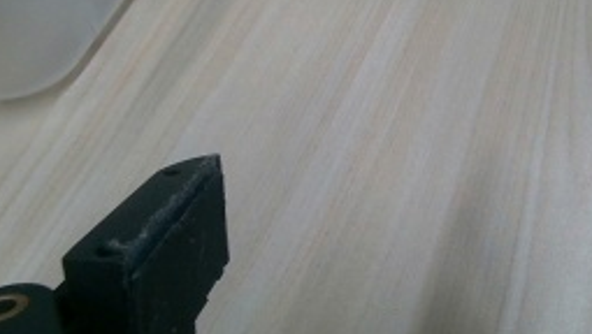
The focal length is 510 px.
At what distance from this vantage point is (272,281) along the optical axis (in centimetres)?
13.9

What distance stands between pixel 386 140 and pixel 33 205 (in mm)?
102

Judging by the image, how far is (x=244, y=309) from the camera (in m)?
0.136

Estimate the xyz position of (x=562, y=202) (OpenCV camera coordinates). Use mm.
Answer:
(80, 11, 141)

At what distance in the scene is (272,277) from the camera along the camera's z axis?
0.139 meters

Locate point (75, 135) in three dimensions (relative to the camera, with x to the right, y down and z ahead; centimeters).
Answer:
(-6.5, -1.0, 16.2)

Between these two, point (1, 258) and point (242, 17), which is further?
point (242, 17)

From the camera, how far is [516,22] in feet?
0.560

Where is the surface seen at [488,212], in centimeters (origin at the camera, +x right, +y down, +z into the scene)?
(5.7, 1.3, 14.2)

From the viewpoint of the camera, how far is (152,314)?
68 mm

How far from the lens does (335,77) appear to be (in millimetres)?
165

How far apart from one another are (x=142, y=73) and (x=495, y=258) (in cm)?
12.4

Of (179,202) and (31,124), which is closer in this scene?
(179,202)

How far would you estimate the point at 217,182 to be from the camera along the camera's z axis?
84mm

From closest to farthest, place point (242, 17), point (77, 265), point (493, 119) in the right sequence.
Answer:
point (77, 265) → point (493, 119) → point (242, 17)

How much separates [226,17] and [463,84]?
0.085 metres

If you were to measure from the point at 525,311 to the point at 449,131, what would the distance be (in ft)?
0.190

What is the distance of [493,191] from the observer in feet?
0.474

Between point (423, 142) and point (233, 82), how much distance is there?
0.210 ft

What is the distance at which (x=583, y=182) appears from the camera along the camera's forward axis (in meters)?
0.143

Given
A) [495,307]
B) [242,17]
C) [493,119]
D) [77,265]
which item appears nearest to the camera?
[77,265]

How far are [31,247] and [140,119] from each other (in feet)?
0.149

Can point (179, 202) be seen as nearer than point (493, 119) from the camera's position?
Yes
